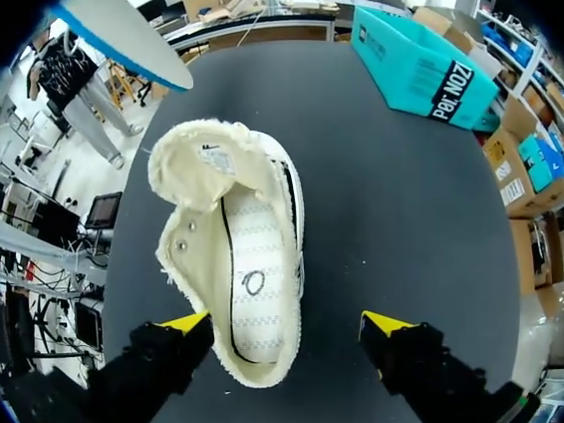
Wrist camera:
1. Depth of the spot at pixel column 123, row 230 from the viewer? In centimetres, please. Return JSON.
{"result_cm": 24.9}
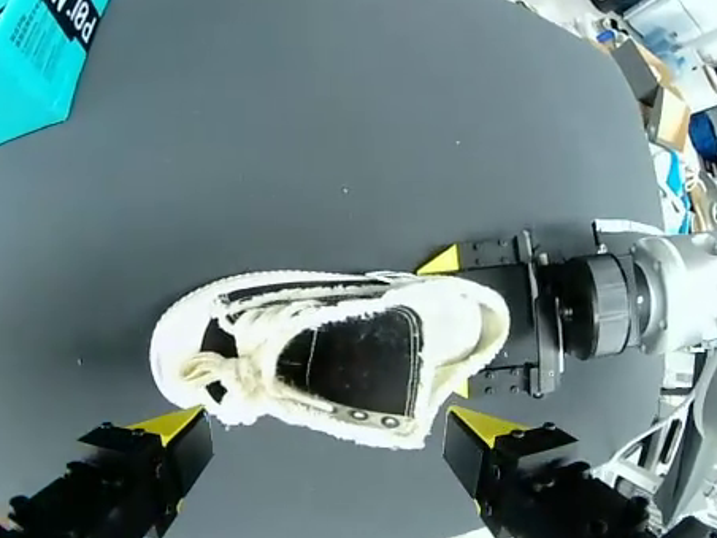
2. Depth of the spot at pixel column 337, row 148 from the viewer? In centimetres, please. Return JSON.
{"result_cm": 26.6}
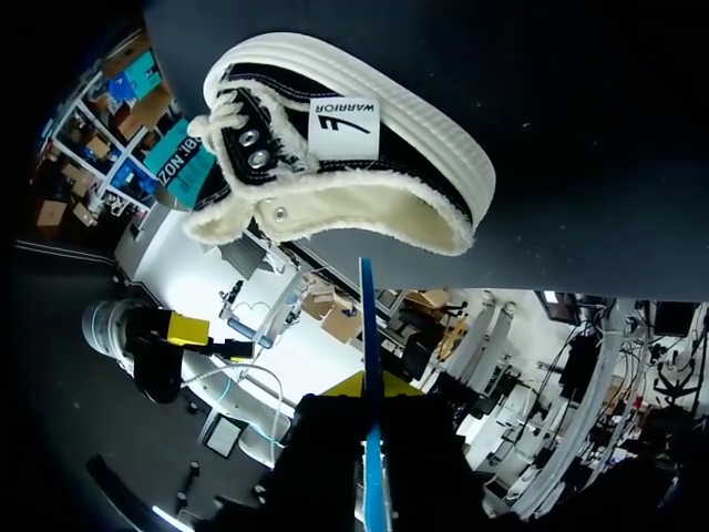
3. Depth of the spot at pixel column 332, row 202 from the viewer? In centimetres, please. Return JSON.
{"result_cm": 16.2}
